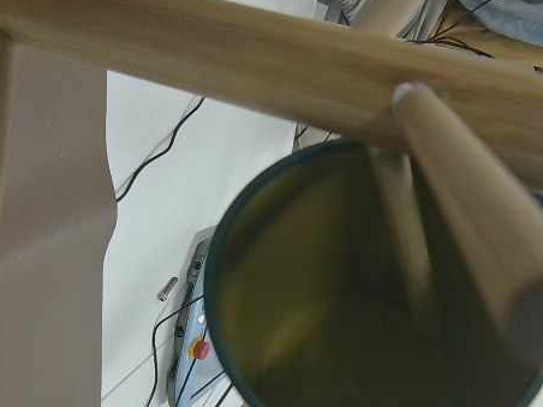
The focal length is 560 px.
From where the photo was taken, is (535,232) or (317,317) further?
(317,317)

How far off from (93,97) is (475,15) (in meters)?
1.146

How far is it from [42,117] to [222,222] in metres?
0.262

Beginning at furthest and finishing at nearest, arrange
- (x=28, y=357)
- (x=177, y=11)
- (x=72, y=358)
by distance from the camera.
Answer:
(x=72, y=358)
(x=28, y=357)
(x=177, y=11)

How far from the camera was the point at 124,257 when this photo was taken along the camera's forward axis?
691mm

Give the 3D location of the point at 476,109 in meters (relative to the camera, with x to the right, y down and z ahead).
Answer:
(0.042, -0.019, 0.114)

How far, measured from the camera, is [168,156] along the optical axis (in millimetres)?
715

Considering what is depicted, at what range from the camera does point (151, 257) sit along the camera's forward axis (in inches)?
29.56

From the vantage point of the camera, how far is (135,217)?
687 mm

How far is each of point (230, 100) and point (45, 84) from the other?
0.250 meters

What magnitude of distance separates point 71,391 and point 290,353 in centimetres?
34.8

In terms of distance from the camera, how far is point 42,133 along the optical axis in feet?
1.190

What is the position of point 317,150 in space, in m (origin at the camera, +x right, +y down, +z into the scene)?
(0.012, -0.014, 0.148)

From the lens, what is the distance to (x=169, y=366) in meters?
0.893

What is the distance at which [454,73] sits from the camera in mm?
117

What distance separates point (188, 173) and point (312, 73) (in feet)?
2.163

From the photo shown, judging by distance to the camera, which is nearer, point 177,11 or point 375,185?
point 177,11

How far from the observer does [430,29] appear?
4.258 feet

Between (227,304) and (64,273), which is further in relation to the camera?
(64,273)

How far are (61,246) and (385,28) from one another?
336 mm

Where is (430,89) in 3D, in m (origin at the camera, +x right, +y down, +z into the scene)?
(0.033, -0.024, 0.116)

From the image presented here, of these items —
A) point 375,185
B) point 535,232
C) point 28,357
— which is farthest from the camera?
point 28,357

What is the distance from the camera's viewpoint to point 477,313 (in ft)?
0.532
